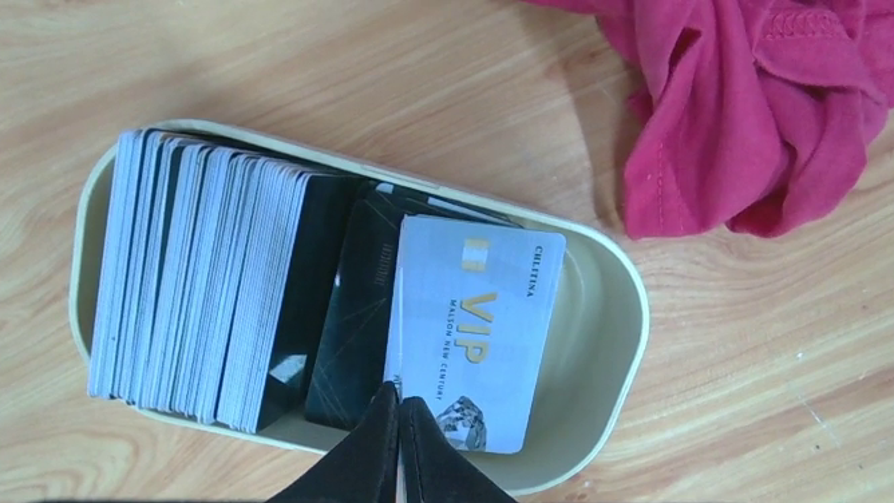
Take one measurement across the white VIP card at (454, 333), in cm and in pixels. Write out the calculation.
True size ≈ 5.6 cm
Edge pixels: (391, 325), (543, 346)
Size in the image = √((543 - 391)² + (346 - 325)²) = 153 px
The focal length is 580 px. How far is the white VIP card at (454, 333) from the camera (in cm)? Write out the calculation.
Depth = focal length × true size / size in the image = 580 × 5.6 / 153 = 21.2 cm
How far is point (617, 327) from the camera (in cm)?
20.9
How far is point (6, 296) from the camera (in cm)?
23.1
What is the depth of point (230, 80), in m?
0.21
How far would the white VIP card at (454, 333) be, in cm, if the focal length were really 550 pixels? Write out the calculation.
Depth = focal length × true size / size in the image = 550 × 5.6 / 153 = 20.1 cm
